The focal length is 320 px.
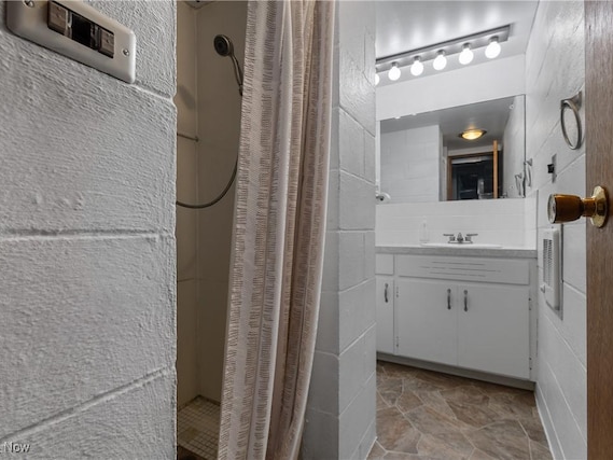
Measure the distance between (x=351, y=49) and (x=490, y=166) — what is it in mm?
1673

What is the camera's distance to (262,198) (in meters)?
0.76

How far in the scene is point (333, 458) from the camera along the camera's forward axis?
1.11 meters

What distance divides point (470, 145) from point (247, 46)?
2.15 m

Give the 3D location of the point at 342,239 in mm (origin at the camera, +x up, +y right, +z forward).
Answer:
(-34, 126, 1121)

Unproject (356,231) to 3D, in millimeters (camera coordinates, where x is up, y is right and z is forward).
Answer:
(-4, 193, 1230)

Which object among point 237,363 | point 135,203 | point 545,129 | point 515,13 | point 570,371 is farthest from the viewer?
point 515,13

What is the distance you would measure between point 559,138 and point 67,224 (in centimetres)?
162

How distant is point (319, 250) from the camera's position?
96 centimetres

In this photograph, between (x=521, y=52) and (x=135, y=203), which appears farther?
(x=521, y=52)

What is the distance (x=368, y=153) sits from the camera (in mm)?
1343

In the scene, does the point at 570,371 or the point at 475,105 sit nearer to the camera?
the point at 570,371

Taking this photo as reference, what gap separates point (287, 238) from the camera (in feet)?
3.03

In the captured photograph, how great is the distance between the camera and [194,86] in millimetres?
1653

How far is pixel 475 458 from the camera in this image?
136 cm

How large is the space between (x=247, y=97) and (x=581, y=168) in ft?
3.39

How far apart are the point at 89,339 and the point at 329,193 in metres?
0.84

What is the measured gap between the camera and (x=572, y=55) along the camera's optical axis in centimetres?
109

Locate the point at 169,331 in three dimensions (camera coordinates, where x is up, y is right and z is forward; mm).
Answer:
(-150, -203, 480)

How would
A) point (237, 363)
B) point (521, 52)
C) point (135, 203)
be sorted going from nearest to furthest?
point (135, 203)
point (237, 363)
point (521, 52)

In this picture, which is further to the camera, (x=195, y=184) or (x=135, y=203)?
(x=195, y=184)

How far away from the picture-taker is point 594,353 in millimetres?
536

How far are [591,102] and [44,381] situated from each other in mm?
897
